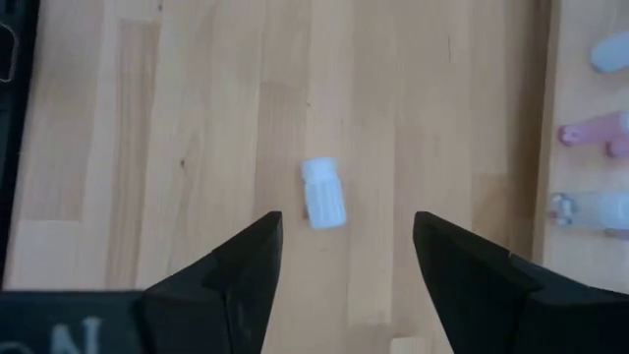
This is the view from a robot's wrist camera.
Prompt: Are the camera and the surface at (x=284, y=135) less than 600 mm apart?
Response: yes

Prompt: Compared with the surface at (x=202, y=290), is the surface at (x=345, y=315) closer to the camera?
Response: no

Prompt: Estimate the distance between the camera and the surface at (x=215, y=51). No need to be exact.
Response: It's 300 mm away.

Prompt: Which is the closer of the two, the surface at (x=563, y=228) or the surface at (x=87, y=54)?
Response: The surface at (x=87, y=54) is nearer the lens.

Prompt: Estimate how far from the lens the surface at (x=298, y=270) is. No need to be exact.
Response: Depth: 301 mm.

